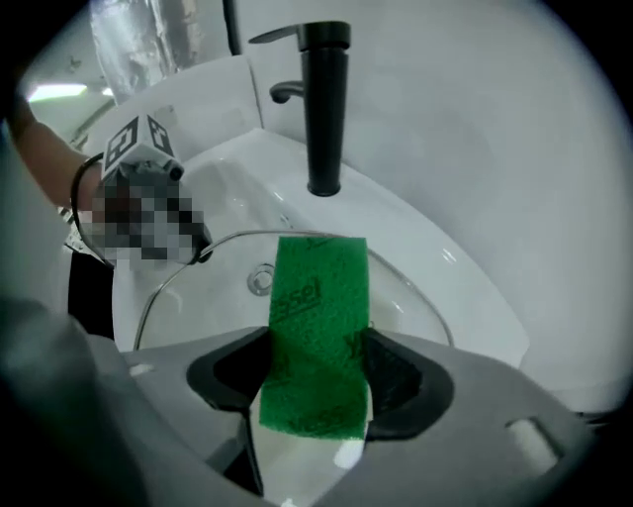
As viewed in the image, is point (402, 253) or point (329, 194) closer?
point (402, 253)

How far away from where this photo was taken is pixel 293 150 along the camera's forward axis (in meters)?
0.25

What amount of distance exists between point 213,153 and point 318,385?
17.86 inches

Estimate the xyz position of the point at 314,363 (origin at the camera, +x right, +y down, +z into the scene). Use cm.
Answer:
(-0.2, 6.8, 7.9)

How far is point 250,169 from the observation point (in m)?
0.23

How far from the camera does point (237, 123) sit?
0.32 meters

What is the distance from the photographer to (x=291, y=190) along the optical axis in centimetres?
19.6

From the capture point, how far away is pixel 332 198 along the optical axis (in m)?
0.18

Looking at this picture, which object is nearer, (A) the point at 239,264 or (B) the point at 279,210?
(B) the point at 279,210

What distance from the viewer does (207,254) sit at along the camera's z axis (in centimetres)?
13.9

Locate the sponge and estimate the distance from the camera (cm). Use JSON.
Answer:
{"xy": [317, 333], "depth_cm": 8.6}

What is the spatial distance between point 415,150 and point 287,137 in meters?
0.29

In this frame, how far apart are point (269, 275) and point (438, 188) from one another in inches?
11.15

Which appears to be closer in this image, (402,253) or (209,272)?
(402,253)

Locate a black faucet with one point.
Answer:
[323,100]

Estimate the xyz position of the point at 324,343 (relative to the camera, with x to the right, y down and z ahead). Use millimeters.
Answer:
(4, 56, 83)

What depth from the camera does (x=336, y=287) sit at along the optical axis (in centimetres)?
9.6

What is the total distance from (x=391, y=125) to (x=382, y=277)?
0.584ft

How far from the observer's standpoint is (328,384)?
0.07 m
